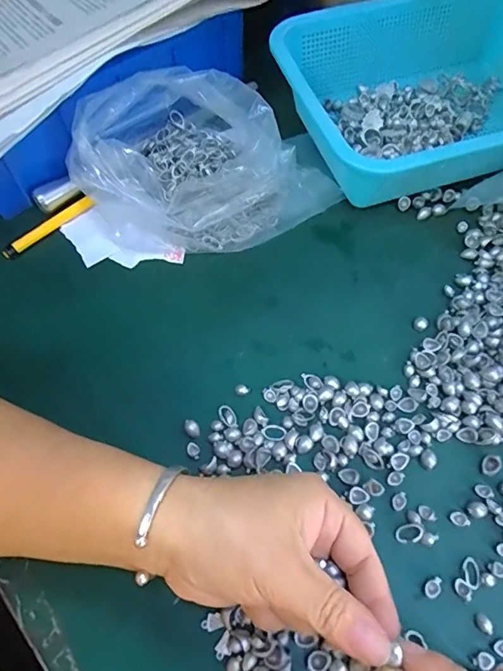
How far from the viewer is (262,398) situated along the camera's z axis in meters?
0.315

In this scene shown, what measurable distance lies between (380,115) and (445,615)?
39.8 centimetres

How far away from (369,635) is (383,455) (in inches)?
4.66

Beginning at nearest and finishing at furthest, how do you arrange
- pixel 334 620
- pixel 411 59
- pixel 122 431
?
pixel 334 620
pixel 122 431
pixel 411 59

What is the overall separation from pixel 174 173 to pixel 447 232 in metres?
0.227

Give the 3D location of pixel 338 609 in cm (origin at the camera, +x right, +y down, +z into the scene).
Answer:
(3.7, 11.5, 19.6)

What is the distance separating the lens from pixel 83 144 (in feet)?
1.087

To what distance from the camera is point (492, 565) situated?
0.267 m

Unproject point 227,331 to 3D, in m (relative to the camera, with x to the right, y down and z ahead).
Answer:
(-0.017, -0.003, 0.343)

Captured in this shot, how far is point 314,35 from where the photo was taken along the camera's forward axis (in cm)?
40.0

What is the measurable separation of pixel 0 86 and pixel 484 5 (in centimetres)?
43.3

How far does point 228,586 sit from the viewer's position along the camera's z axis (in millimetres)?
199

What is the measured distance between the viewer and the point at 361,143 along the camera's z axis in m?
0.415

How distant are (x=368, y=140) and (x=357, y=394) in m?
0.241

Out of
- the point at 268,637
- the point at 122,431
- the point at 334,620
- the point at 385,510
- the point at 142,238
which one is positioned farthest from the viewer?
the point at 142,238

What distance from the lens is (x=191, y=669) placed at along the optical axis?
9.74 inches

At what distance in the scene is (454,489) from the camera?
28.9 cm

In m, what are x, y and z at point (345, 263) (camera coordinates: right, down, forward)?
(0.076, -0.057, 0.372)

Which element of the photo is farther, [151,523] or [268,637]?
[268,637]

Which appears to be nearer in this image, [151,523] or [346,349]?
[151,523]

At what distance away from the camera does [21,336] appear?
1.182ft

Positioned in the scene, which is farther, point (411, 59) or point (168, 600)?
point (411, 59)

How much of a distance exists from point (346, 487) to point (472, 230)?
9.23 inches
